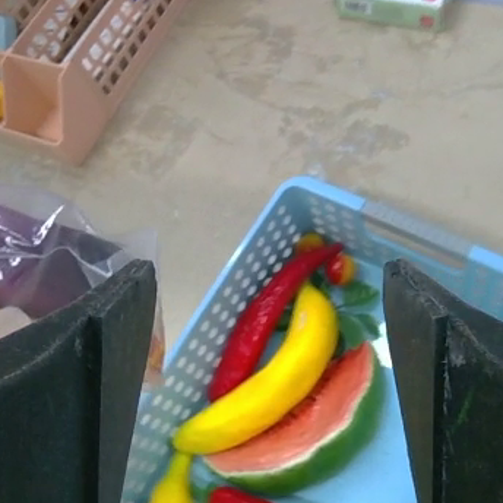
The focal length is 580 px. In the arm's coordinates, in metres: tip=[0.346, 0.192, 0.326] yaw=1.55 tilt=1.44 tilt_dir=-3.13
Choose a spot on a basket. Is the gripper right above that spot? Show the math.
Basket: pixel (372, 492)
Spot straight below the gripper: (387, 451)
Error right in the image ~ -0.012 m
Error up in the image ~ -0.026 m
Image right, in the arm's axes = (cos(yaw), sin(yaw)) = (cos(1.55), sin(1.55)) = (0.021, 1.000)
Image up, in the arm's axes = (-sin(yaw), cos(yaw)) = (-1.000, 0.021)
Move = error right * image right + error up * image up = -0.012 * (0.021, 1.000) + (-0.026) * (-1.000, 0.021) = (0.026, -0.013) m
New position = tip + move = (0.346, 0.192) + (0.026, -0.013) = (0.372, 0.179) m
Distance to move = sqrt(0.026**2 + (-0.013)**2) = 0.029 m
Lined up (within 0.02 m)? 0.029 >= 0.02, so no
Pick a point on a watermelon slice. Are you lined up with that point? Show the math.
Watermelon slice: pixel (313, 443)
Spot straight below the gripper: (387, 451)
Error right in the image ~ -0.044 m
Error up in the image ~ 0.000 m
Image right, in the arm's axes = (cos(yaw), sin(yaw)) = (cos(1.55), sin(1.55)) = (0.021, 1.000)
Image up, in the arm's axes = (-sin(yaw), cos(yaw)) = (-1.000, 0.021)
Move = error right * image right + error up * image up = -0.044 * (0.021, 1.000) + 0.000 * (-1.000, 0.021) = (-0.001, -0.044) m
New position = tip + move = (0.346, 0.192) + (-0.001, -0.044) = (0.345, 0.148) m
Distance to move = sqrt((-0.001)**2 + (-0.044)**2) = 0.044 m
Lined up (within 0.02 m)? 0.044 >= 0.02, so no
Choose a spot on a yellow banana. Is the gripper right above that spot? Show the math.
Yellow banana: pixel (258, 404)
Spot straight below the gripper: (387, 451)
Error right in the image ~ -0.083 m
Error up in the image ~ 0.028 m
Image right, in the arm's axes = (cos(yaw), sin(yaw)) = (cos(1.55), sin(1.55)) = (0.021, 1.000)
Image up, in the arm's axes = (-sin(yaw), cos(yaw)) = (-1.000, 0.021)
Move = error right * image right + error up * image up = -0.083 * (0.021, 1.000) + 0.028 * (-1.000, 0.021) = (-0.030, -0.082) m
New position = tip + move = (0.346, 0.192) + (-0.030, -0.082) = (0.316, 0.110) m
Distance to move = sqrt((-0.030)**2 + (-0.082)**2) = 0.087 m
Lined up (within 0.02 m)? 0.087 >= 0.02, so no
